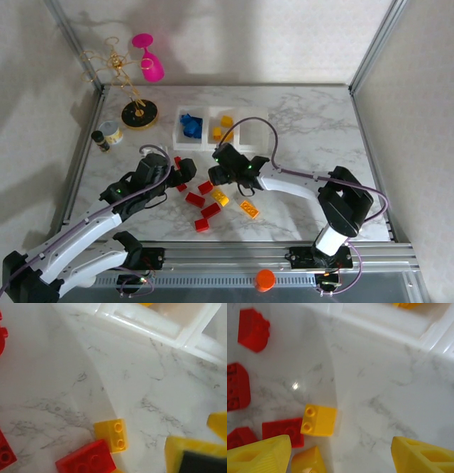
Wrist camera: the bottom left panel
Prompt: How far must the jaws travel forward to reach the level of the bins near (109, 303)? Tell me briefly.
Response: Along the tool axis, the bins near (109, 303) sits beyond the tool tip by 205 mm.

